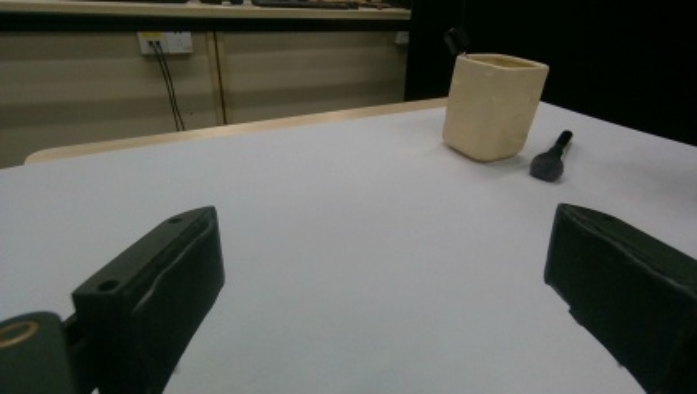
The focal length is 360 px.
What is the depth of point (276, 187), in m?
0.342
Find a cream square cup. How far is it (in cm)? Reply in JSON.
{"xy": [495, 104], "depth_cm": 37.9}
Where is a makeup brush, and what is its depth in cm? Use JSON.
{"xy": [549, 156], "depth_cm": 38.8}
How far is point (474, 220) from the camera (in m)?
0.314
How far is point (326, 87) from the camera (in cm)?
167.7
